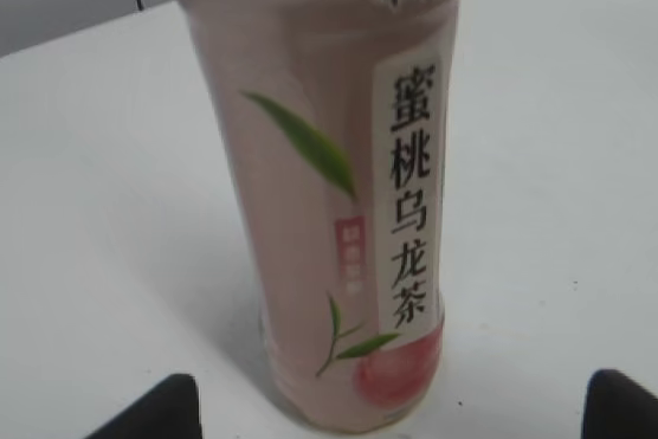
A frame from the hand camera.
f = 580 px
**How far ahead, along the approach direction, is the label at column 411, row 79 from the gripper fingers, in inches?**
roughly 0.9 inches

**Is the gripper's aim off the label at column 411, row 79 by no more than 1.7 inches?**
no

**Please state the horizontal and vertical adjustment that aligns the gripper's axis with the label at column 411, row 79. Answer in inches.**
0.1 inches right, 2.5 inches up

